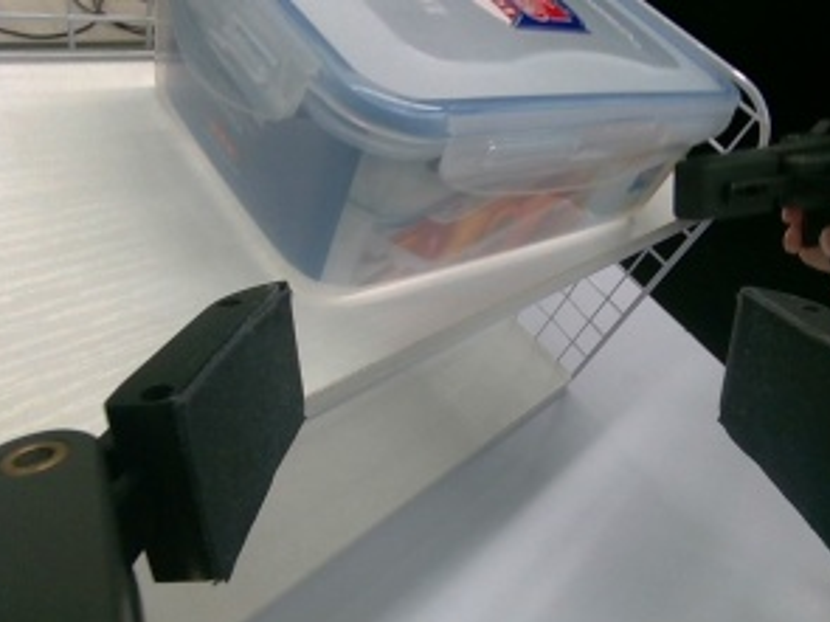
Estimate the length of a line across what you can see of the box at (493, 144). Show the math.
True span ~ 18.9 cm
Endpoints: (201, 144), (693, 144)
Span in pixels = 693 - 201 = 492 px
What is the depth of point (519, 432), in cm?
45.1
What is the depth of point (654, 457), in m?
0.493
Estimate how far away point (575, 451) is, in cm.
46.2
